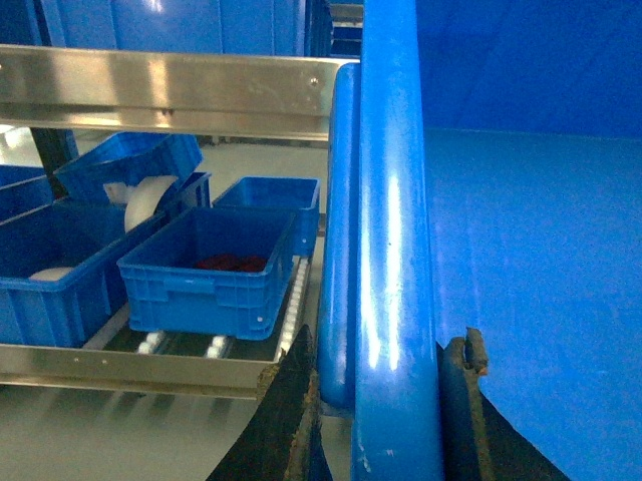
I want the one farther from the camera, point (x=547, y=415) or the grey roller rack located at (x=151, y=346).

grey roller rack located at (x=151, y=346)

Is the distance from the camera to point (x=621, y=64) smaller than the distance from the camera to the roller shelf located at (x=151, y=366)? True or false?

true

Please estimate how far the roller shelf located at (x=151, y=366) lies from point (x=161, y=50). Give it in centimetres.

58.7

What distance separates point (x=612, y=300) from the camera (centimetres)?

25.4

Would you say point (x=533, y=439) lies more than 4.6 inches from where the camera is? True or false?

true

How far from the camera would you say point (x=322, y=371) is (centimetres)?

8.6

